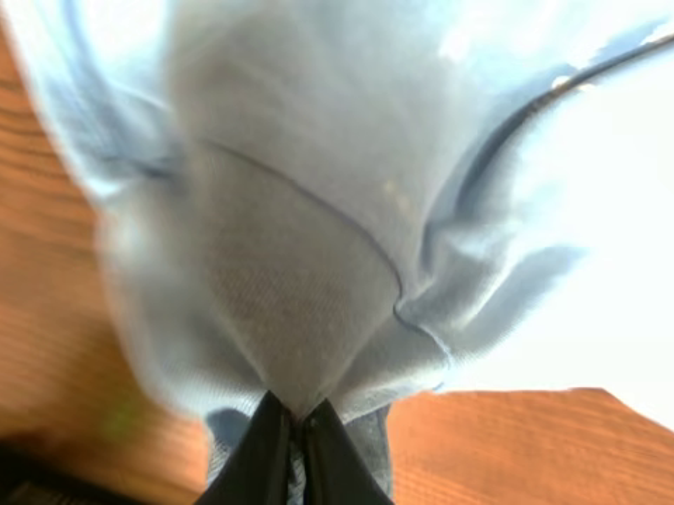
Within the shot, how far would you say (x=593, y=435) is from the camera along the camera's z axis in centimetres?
21.9

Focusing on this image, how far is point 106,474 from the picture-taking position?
23.3cm

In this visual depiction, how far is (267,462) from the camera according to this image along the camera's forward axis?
64 millimetres

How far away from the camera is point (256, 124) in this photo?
0.574 feet

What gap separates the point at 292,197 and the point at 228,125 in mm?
37

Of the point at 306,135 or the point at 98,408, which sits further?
the point at 98,408

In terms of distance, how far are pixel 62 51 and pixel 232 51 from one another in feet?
0.205

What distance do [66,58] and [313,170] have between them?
0.101 meters

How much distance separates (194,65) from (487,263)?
136 millimetres

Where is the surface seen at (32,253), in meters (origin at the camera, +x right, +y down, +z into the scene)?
(-0.133, 0.000, 0.187)

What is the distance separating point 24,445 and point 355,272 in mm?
202

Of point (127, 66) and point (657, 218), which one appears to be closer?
point (127, 66)

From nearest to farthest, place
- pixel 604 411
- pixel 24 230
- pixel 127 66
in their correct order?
pixel 127 66 → pixel 24 230 → pixel 604 411

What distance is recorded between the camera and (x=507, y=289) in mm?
194

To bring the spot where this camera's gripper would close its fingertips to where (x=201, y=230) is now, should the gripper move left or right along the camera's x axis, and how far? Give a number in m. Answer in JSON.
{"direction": "left", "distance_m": 0.045}

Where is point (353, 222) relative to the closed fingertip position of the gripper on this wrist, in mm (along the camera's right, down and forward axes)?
(15, -46, 89)

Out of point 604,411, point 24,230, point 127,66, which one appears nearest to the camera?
point 127,66

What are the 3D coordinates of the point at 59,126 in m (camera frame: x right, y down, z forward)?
(-0.108, -0.049, 0.169)

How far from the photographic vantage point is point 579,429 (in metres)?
0.218

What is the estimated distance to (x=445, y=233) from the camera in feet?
0.605

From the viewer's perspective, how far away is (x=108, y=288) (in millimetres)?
193

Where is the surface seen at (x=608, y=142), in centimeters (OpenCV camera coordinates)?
(9.9, -4.0, 17.4)

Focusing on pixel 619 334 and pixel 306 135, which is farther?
pixel 619 334

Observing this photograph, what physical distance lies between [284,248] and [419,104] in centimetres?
7.5

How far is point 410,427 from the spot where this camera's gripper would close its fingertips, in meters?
0.140

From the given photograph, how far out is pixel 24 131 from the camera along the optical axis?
16.9 cm

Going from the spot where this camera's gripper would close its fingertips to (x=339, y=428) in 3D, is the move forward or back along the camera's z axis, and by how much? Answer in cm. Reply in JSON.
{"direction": "back", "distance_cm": 1.9}
